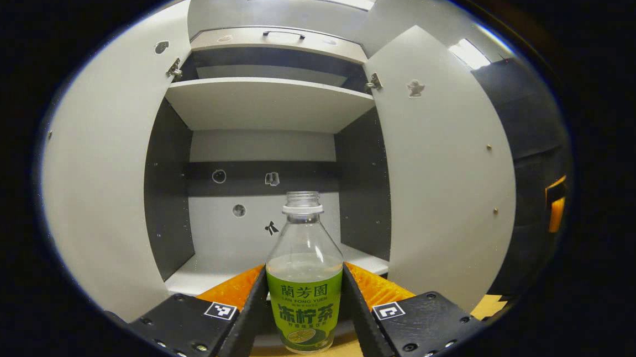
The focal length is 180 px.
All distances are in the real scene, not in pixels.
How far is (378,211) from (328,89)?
1.089 ft

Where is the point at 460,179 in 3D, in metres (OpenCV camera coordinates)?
(0.214, -0.002, 0.203)

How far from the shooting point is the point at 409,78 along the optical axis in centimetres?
26.6

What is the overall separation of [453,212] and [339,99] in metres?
0.349

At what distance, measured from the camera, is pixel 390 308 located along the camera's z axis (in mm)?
61

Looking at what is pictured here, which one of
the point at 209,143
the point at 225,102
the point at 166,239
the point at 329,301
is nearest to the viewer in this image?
the point at 329,301

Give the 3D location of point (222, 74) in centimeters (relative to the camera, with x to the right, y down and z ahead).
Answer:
(-26.3, -34.2, 37.2)

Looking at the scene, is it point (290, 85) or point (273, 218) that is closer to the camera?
point (290, 85)

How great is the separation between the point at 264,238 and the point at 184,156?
1.187ft

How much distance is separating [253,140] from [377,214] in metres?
0.425

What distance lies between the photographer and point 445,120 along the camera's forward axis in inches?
8.59

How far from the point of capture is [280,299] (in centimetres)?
10.1

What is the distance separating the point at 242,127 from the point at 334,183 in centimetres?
36.0

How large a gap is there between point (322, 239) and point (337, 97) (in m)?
0.358

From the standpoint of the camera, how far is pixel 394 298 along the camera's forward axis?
77 mm

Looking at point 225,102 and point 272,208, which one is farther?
point 272,208

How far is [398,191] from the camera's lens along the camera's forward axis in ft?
1.096

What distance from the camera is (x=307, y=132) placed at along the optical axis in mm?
585

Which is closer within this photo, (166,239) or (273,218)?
(166,239)

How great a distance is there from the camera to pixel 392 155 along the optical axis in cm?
34.8

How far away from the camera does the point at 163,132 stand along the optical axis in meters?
0.247

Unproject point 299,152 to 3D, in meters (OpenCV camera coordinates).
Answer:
(-0.060, -0.095, 0.566)

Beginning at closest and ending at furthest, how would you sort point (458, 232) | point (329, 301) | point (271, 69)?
point (329, 301), point (458, 232), point (271, 69)
